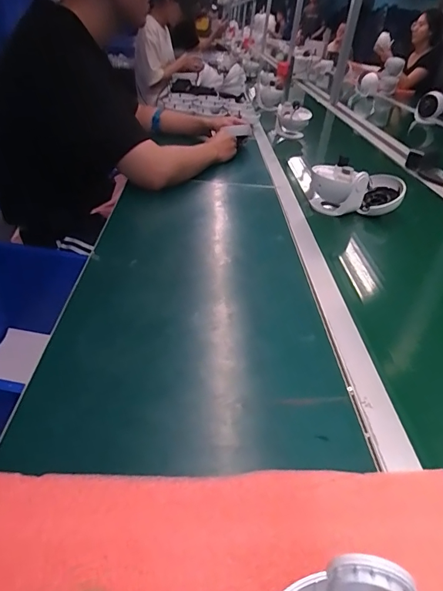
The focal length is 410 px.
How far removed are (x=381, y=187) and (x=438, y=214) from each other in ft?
0.72

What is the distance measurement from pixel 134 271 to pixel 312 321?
0.27m

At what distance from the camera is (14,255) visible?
37.93 inches

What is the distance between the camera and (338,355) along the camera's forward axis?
49.8 cm

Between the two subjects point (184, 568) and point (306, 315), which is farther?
point (306, 315)

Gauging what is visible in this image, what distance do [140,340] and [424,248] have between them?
0.90 metres

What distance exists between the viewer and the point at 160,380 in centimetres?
46.1

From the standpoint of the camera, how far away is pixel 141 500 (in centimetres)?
32.4

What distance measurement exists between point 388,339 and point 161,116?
99.6 cm

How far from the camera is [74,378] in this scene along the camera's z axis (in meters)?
0.45

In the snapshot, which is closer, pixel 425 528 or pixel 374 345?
pixel 425 528

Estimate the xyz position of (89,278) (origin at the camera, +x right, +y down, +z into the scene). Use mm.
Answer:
(-196, -25, 601)

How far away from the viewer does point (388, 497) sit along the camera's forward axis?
0.34 meters

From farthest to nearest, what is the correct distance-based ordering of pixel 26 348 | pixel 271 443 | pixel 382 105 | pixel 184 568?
pixel 382 105, pixel 26 348, pixel 271 443, pixel 184 568

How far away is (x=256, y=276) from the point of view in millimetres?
627

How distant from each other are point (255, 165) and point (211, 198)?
0.936 ft

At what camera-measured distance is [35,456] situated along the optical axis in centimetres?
37.9

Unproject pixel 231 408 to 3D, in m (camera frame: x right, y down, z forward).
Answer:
(0.010, 0.120, 0.435)

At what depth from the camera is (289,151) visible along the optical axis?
1448 millimetres

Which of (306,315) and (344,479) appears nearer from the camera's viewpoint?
(344,479)

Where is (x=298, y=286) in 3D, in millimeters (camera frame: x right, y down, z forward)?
(113, -13, 598)

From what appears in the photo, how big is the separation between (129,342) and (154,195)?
46.1 cm

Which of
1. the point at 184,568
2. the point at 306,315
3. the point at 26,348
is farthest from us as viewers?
the point at 26,348
